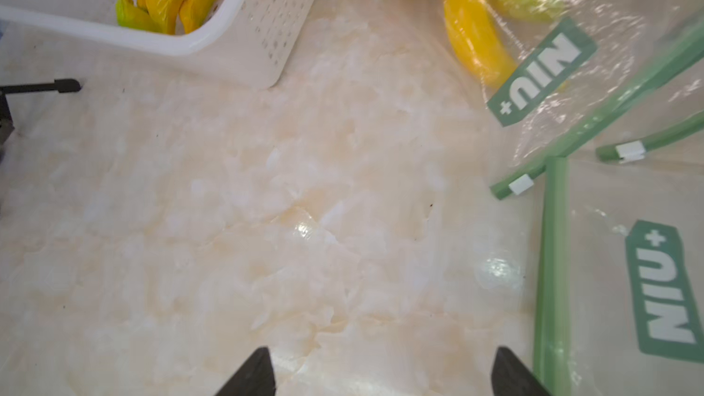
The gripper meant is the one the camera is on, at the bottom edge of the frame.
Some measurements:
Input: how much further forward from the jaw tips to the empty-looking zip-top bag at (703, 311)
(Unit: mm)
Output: 76 mm
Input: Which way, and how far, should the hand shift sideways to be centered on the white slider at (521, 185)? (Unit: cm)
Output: 9.6 cm right
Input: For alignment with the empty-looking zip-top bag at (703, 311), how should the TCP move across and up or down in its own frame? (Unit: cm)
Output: 18.6 cm right / 5.6 cm down
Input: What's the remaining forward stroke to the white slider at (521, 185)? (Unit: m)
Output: 0.147 m
